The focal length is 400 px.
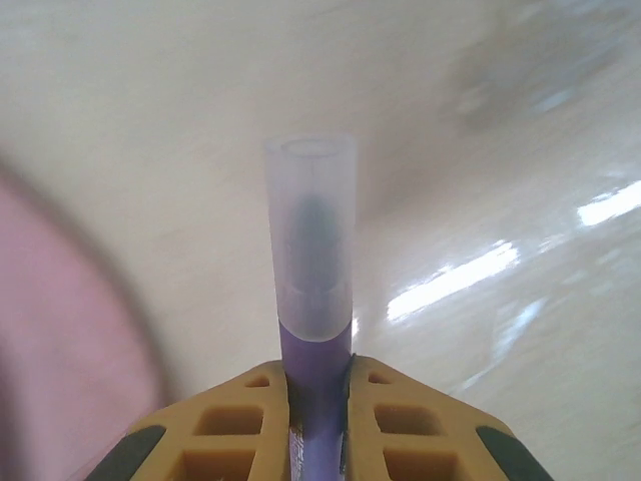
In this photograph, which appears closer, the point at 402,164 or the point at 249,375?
the point at 249,375

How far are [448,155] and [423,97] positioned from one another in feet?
0.056

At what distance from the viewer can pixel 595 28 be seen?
8.6cm

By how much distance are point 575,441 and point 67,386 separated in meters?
0.225

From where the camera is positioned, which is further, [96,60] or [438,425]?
[96,60]

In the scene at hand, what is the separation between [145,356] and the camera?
18.6 cm

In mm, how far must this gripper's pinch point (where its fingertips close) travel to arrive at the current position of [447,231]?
57

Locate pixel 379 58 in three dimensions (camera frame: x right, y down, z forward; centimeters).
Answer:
(1.6, -4.6, 10.1)

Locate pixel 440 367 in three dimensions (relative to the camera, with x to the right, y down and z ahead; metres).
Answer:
(0.043, 0.046, 0.140)

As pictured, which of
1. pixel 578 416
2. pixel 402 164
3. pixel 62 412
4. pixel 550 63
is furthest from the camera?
pixel 62 412

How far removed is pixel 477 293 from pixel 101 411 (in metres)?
0.192

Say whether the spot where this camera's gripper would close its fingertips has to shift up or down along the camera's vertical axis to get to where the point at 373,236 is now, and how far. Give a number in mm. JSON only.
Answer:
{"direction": "up", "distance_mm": 34}

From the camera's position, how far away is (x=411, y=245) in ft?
0.401

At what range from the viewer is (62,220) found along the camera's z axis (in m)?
0.162

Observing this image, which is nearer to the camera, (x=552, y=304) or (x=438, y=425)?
(x=438, y=425)

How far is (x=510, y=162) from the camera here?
10.3 cm

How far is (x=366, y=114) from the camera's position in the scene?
108mm

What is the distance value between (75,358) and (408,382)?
0.181 meters

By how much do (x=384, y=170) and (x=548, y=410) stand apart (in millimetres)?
102

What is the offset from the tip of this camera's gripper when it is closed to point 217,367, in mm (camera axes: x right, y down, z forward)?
(-45, 24, 82)

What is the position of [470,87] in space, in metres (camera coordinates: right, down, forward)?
(0.038, -0.038, 0.098)

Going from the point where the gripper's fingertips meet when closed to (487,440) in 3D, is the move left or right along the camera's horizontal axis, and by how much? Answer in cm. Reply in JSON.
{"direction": "right", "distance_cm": 2.5}

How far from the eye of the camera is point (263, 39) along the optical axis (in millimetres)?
107

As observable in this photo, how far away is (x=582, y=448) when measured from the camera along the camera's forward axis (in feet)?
0.453

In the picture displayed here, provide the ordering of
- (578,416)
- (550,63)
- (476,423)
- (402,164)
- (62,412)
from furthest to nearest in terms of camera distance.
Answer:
(62,412), (578,416), (402,164), (550,63), (476,423)

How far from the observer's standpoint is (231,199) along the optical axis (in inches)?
5.27

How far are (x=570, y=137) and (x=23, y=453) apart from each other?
283 mm
